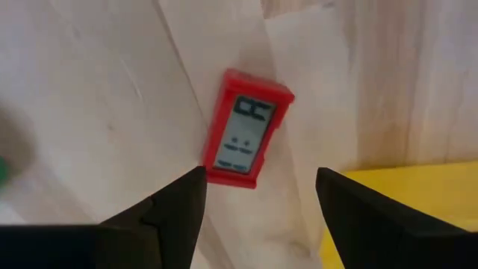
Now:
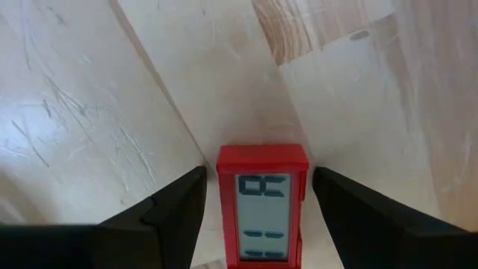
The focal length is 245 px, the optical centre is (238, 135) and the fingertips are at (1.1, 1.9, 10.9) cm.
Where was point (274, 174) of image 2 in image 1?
[264, 102]
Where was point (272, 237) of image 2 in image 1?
[244, 153]
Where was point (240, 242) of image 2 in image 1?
[218, 152]
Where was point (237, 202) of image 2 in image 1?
[229, 117]
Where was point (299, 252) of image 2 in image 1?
[259, 169]
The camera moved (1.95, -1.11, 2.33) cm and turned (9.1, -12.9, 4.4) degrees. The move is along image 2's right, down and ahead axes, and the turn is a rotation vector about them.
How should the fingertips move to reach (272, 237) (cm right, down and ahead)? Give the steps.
Match in image 1: (244, 153)
Lens distortion: small
With the camera's turn undone = (244, 153) rotated by (-9.1, 12.9, -4.4) degrees = (304, 192)
Shift in y = 192 - 237 = -45 px
Pixels from centre = 192 - 135 = 57 px
Depth = (focal length * move down - pixels from centre * move ahead) / shift = (245 * (-1.11) - 57 * 2.33) / (-45) = (-271.95 - 132.81) / (-45) = -404.76 / (-45) = 9.0 cm
Right of the camera = (x - centre x) * depth / focal length = (272 - 238) * 9.0 / 245 = 1.2 cm
Down from the camera = (y - centre y) * depth / focal length = (237 - 135) * 9.0 / 245 = 3.7 cm
Offset = (right, down, depth) - fingertips = (1.2, 3.7, 9.0) - (1.1, 1.9, 10.9) = (0.1, 1.8, -1.9) cm
Between the fingers? maybe
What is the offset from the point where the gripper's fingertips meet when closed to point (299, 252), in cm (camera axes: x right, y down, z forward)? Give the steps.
Match in image 1: (259, 169)
Lens distortion: small
With the camera's turn undone = (259, 169) rotated by (-9.1, 12.9, -4.4) degrees = (323, 209)
Shift in y = 209 - 252 = -43 px
Pixels from centre = 209 - 135 = 74 px
Depth = (focal length * move down - pixels from centre * move ahead) / shift = (245 * (-1.11) - 74 * 2.33) / (-43) = (-271.95 - 172.42) / (-43) = -444.37 / (-43) = 10.3 cm
Right of the camera = (x - centre x) * depth / focal length = (299 - 238) * 10.3 / 245 = 2.6 cm
Down from the camera = (y - centre y) * depth / focal length = (252 - 135) * 10.3 / 245 = 4.9 cm
Offset = (right, down, depth) - fingertips = (2.6, 4.9, 10.3) - (1.1, 1.9, 10.9) = (1.5, 3.0, -0.6) cm
Between the fingers? no
